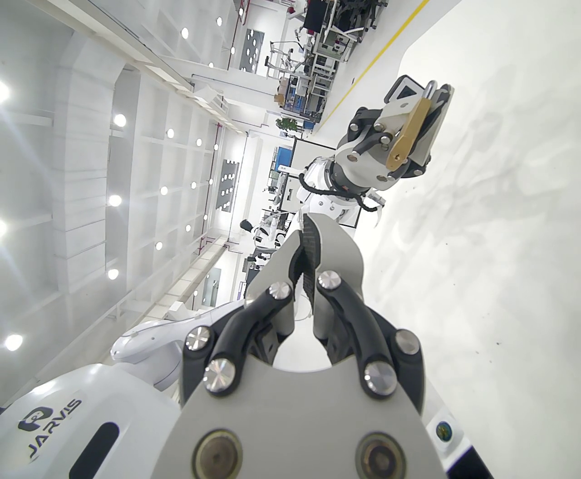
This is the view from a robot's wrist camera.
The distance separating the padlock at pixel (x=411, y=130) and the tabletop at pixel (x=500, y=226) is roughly 0.18 m.
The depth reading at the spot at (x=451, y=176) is 0.32 m.
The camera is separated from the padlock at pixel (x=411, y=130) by 0.14 m.
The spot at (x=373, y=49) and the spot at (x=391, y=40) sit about 0.71 m from each other.
